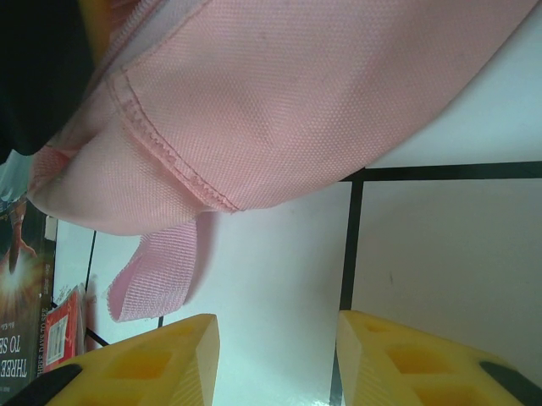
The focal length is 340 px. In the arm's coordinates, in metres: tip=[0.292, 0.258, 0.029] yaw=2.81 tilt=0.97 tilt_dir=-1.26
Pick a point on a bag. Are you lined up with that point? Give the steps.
Bag: at (230, 106)
Spot straight below the gripper: (316, 324)
Gap right in the image ≈ 0.008 m (measured parallel to the ground, though from here the point appears left of the landing spot)
Gap up in the image ≈ 0.056 m
Image right, in the arm's axes = (cos(yaw), sin(yaw)) = (cos(2.81), sin(2.81)) = (-0.946, 0.326)
Image up, in the arm's axes = (-sin(yaw), cos(yaw)) = (-0.326, -0.946)
Move = gap right * image right + gap up * image up = 0.008 * (-0.946, 0.326) + 0.056 * (-0.326, -0.946) = (-0.026, -0.050) m
Goal = tip + move = (0.292, 0.258) + (-0.026, -0.050) = (0.266, 0.208) m
Distance to move = sqrt((-0.026)^2 + (-0.050)^2) = 0.056 m
Lined up (within 0.02 m)? 0.056 >= 0.02, so no
